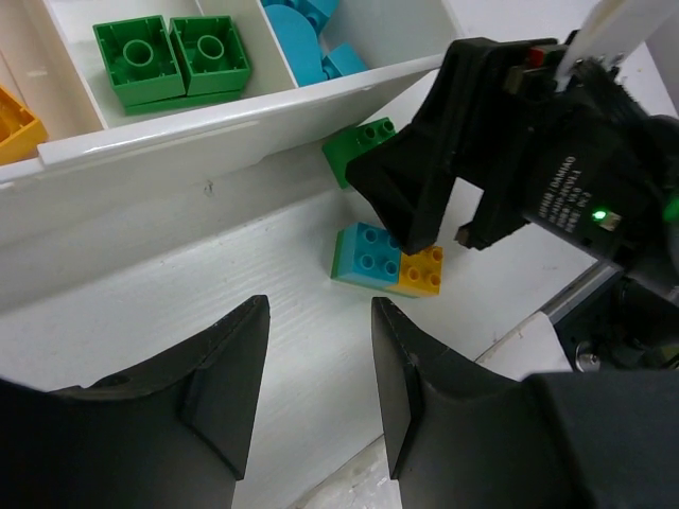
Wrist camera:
> Toward the yellow brick at (422, 267): must the green lego cube at (144, 74) shift left or right in the frame?
right
> What horizontal direction, left or right, takes the green lego cube at (144, 74) to the cyan lego at (368, 262) in this picture?
right
> Is the green lego cube at (144, 74) less broad than 0.5 in?
no
> Judging by the image, which way, down or up, should the cyan lego at (368, 262) go to reach the green lego cube at (144, 74)?
up
> which way does the green lego cube at (144, 74) move in the image to get to the yellow brick at (422, 267), up or down?
down
